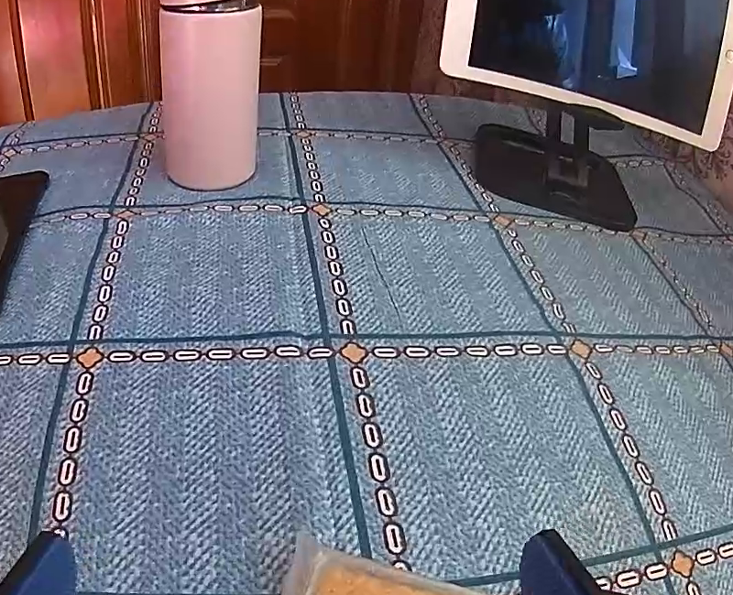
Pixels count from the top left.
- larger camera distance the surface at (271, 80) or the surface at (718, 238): surface at (271, 80)
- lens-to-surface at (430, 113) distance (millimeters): 527
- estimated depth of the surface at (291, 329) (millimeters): 268
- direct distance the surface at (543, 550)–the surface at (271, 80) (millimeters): 947
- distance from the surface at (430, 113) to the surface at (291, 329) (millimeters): 339
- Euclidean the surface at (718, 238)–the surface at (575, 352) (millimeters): 265
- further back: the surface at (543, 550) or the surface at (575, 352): surface at (575, 352)
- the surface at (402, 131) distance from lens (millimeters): 485
